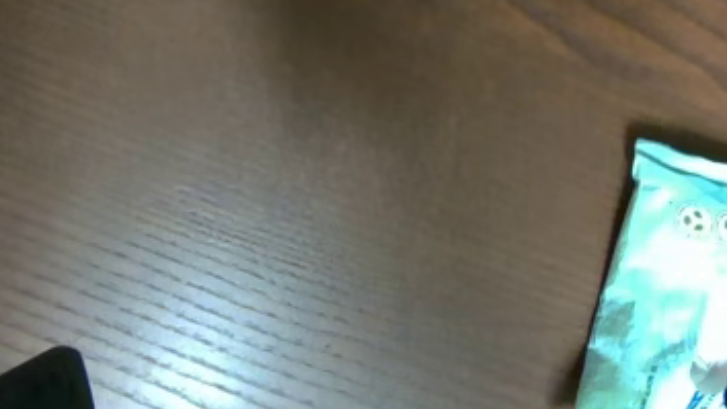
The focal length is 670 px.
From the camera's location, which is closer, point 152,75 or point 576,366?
point 152,75

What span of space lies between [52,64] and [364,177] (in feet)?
0.40

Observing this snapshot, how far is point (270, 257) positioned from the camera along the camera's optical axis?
0.26m

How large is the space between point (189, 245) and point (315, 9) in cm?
10.0

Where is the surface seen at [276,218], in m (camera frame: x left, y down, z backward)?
(0.033, 0.005, -0.257)

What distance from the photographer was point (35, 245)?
9.96 inches

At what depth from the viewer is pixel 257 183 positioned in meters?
0.26

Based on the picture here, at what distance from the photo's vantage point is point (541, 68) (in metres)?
0.26

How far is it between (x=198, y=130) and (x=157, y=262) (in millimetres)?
51

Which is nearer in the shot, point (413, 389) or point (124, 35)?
point (124, 35)

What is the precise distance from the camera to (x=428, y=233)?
261mm

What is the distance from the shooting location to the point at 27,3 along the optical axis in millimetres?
242

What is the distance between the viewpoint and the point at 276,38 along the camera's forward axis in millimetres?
249

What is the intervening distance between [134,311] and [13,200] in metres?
0.06

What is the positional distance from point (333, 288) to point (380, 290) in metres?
0.02

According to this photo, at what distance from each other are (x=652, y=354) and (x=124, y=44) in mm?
225

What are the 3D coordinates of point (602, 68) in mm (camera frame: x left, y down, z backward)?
(-95, -54, -257)

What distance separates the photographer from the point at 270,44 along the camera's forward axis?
24.9 centimetres

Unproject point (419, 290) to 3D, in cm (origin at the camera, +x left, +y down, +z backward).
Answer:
(-2.2, 3.3, -26.4)

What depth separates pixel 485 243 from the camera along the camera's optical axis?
263 millimetres

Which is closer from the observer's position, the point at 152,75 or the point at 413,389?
the point at 152,75
